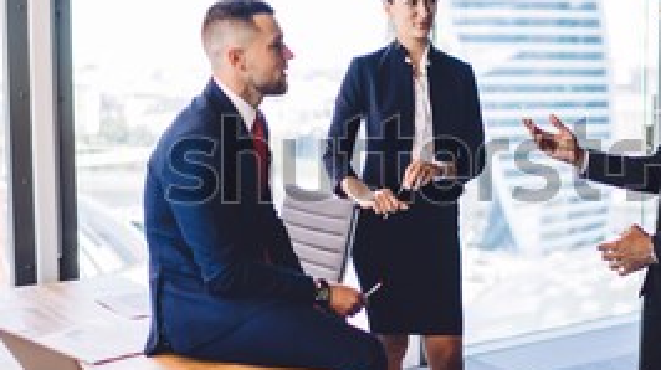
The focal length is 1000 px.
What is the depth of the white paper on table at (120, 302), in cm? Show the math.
Edge pixels: (97, 303), (147, 291)
Physical span ~ 16.0 cm
Span in pixels = sqrt((147 - 97)**2 + (303 - 291)**2) = 51 px
Depth = focal length * physical span / span in pixels = 1000 * 16.0 / 51 = 313.7 cm
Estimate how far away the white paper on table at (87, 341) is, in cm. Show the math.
Edge pixels: (40, 343), (149, 321)
Physical span ~ 27.2 cm
Span in pixels = sqrt((149 - 40)**2 + (343 - 321)**2) = 111 px
Depth = focal length * physical span / span in pixels = 1000 * 27.2 / 111 = 245.0 cm
